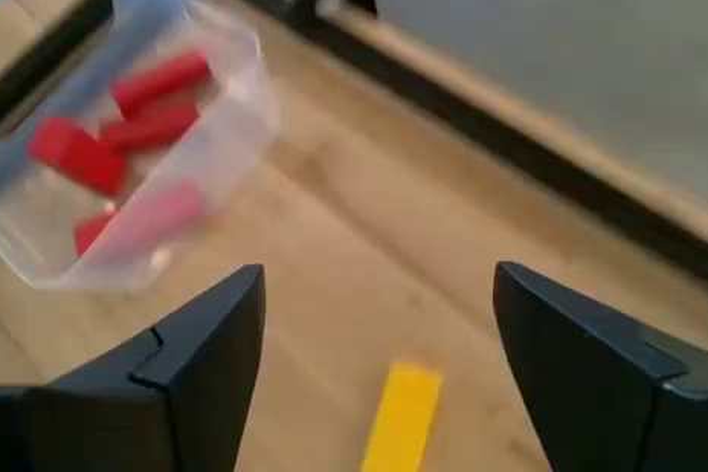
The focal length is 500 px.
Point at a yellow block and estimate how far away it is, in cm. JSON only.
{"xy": [408, 405], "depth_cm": 27.5}
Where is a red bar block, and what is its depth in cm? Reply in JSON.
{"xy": [160, 127], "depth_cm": 37.6}
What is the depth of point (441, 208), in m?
0.33
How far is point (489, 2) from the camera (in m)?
1.46
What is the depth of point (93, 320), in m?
0.34
